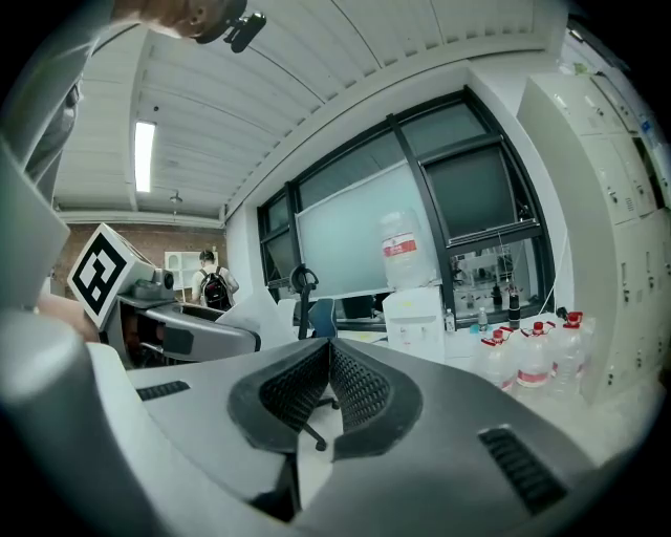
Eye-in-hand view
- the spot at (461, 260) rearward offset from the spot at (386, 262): 0.31 m
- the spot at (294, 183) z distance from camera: 2.26 m
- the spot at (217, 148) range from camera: 1.49 m
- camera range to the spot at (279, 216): 2.56 m
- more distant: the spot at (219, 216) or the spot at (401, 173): The spot at (219, 216)
